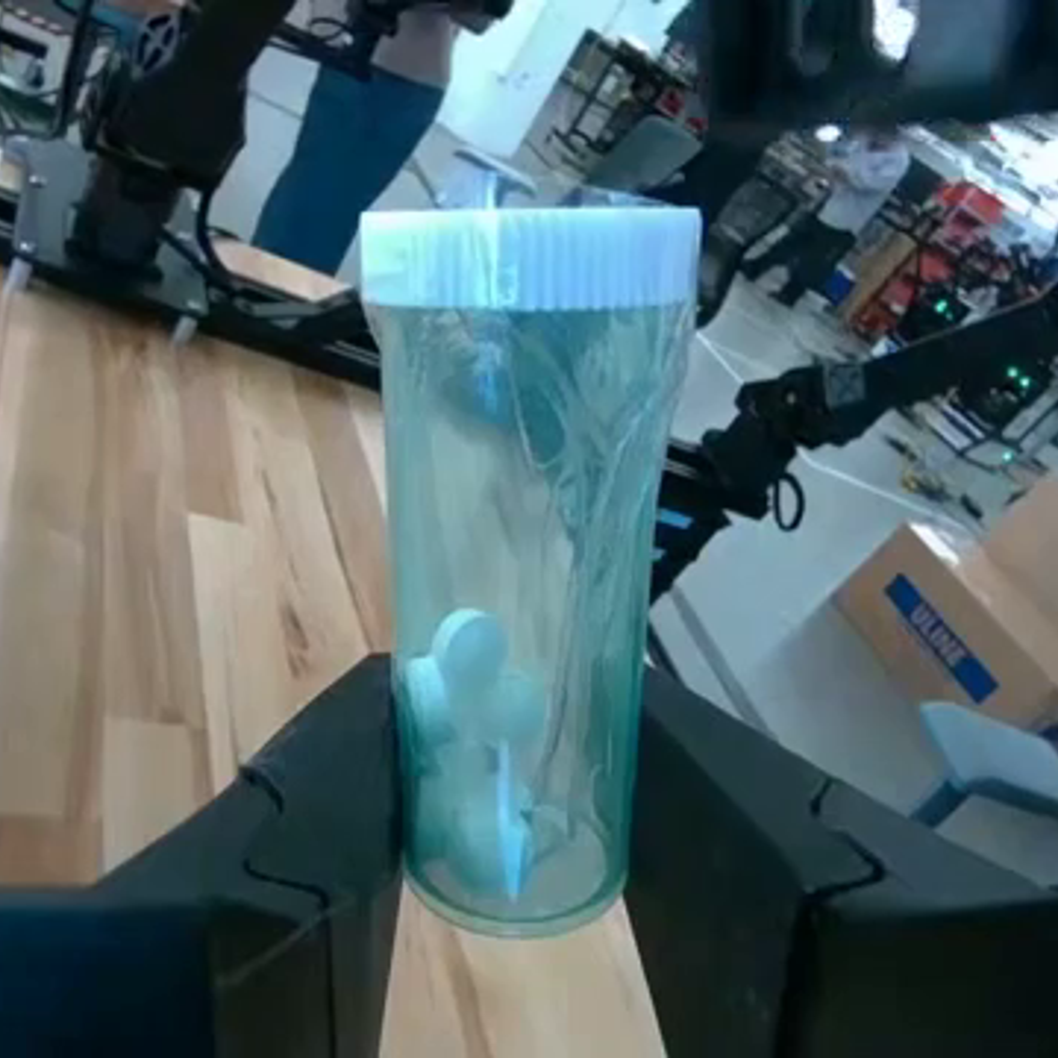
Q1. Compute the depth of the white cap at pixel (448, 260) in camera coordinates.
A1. 7.6 centimeters from the camera.

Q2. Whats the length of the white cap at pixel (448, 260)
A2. Roughly 2.8 centimeters.

